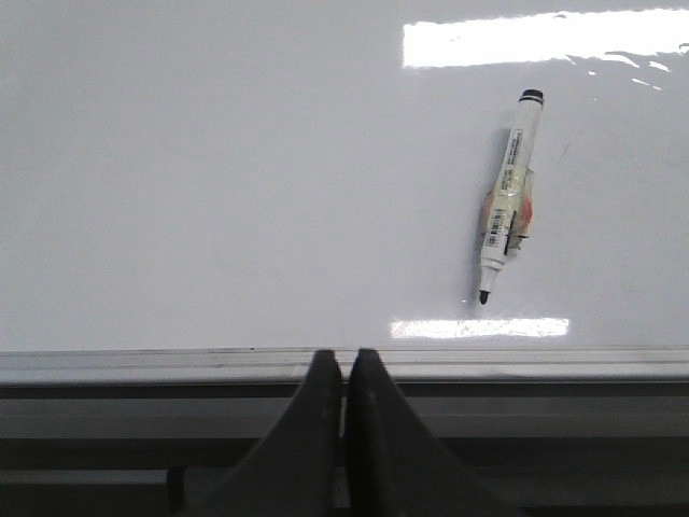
Query: Find which of pixel (48, 26) and pixel (488, 266) lies farther from the camera.
Result: That would be pixel (48, 26).
Query: Between pixel (282, 360) and pixel (159, 36), what's closest to the camera?
Result: Pixel (282, 360) is closest.
Query: i need the depth for pixel (348, 302)
Result: Its depth is about 33.1 centimeters.
Query: depth of pixel (264, 27)
Result: 37.9 centimeters or so.
Query: does pixel (148, 123) exceed 20 centimeters in distance from the camera
Result: Yes
Query: Using depth, how far is pixel (488, 266) from pixel (148, 123)?
Result: ~24.3 centimeters
